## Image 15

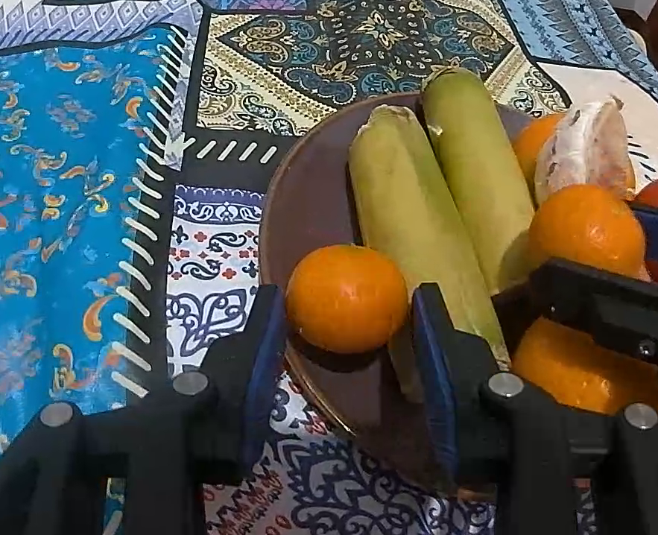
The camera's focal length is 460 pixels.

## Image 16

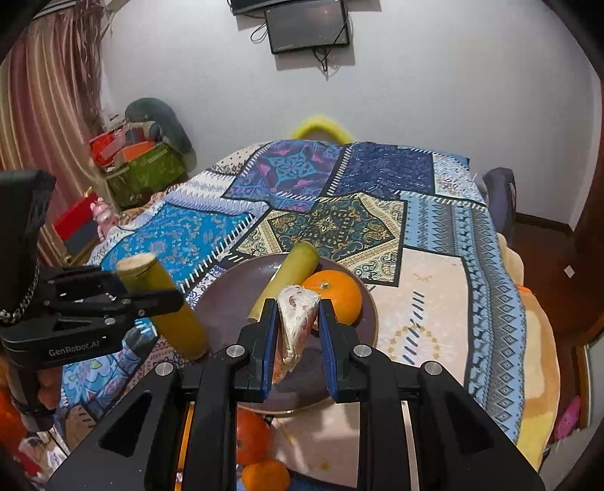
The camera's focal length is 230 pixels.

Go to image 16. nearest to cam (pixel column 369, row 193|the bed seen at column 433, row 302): the bed seen at column 433, row 302
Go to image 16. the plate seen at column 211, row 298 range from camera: 0.259 metres
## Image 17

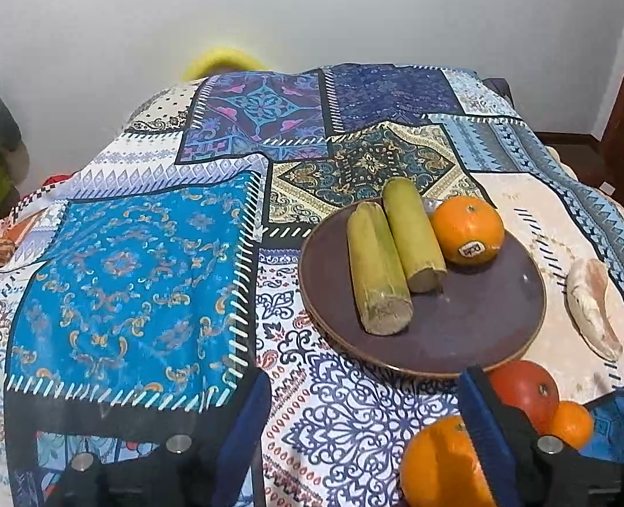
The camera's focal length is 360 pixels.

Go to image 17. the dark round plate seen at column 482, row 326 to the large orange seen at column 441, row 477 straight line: 0.132 metres
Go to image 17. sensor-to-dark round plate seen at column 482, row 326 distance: 0.232 metres
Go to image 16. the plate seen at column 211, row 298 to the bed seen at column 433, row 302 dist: 0.255 metres
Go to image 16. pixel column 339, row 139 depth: 1.159 metres
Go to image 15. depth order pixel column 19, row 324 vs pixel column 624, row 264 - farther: pixel column 19, row 324
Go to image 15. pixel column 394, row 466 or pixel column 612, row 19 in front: pixel column 394, row 466
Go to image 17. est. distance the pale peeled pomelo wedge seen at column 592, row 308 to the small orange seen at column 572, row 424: 0.123 metres
